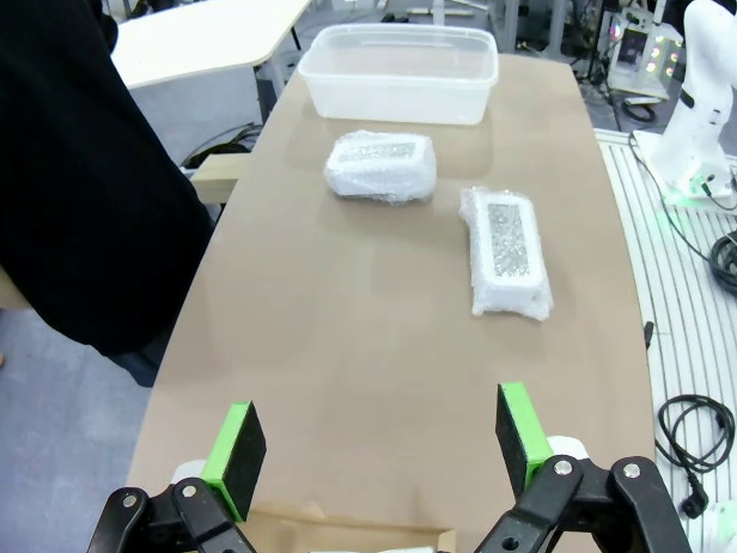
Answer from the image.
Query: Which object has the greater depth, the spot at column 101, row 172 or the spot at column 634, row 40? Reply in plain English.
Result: The spot at column 634, row 40 is more distant.
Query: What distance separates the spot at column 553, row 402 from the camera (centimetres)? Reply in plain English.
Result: 44 cm, roughly.
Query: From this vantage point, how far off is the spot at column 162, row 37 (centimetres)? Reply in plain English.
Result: It's 111 cm away.
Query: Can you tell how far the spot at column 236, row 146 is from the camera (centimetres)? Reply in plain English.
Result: 205 cm, roughly.
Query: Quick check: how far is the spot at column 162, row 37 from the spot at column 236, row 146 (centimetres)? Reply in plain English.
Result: Roughly 94 cm.
